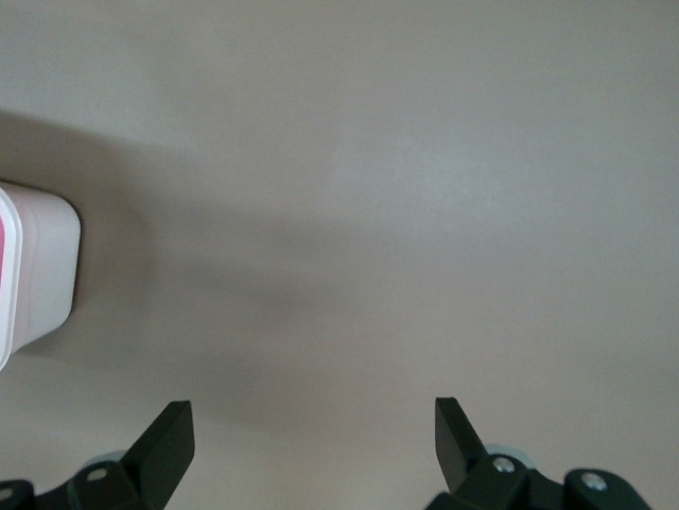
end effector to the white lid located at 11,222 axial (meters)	0.27
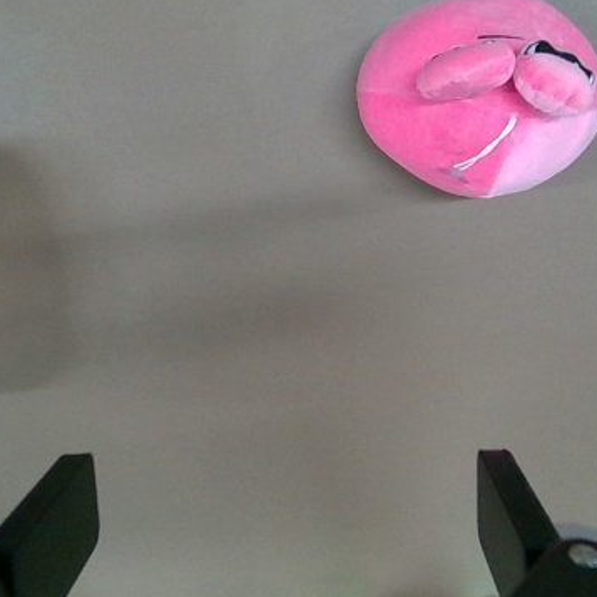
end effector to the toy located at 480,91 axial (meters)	0.26
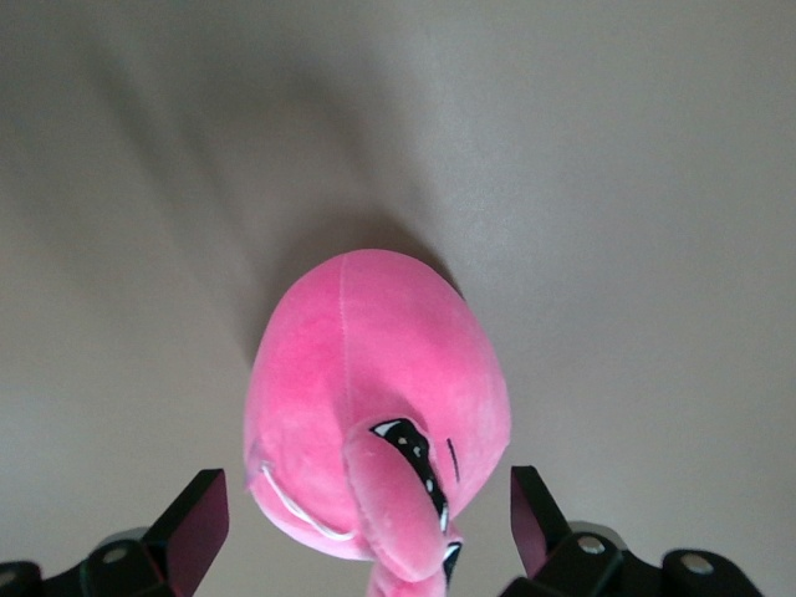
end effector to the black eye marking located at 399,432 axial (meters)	0.04
